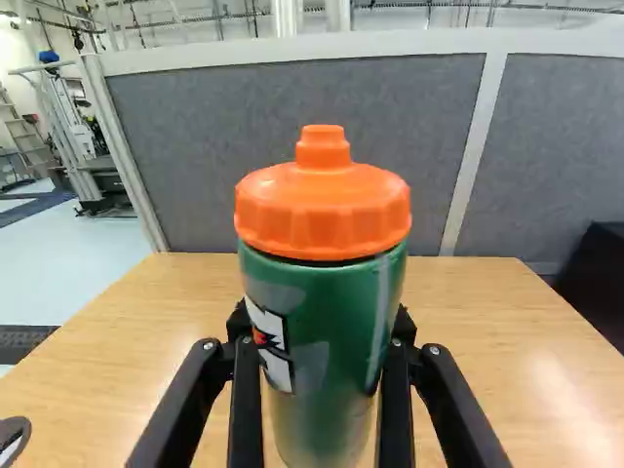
### Depth of the bottle located at (322,292) from the viewer?
around 7.4 cm

### what is distance of the point at (541,128) to the camera
around 50.1 cm

### Looking at this photo, what's the depth of the point at (197,113)?
around 52.7 cm

### Assess if the point at (470,261) is at a larger distance from the camera than the point at (468,418).
yes

### How far is the bottle located at (322,292) from the point at (116,184)?
around 331.0 cm

### How far away from the viewer does the point at (311,75) sit?
around 47.9 cm

### I want to know how far the point at (273,323) is from the camera.
around 8.3 cm

### Say how far the point at (470,261) is from the point at (273,323).
around 68.9 cm

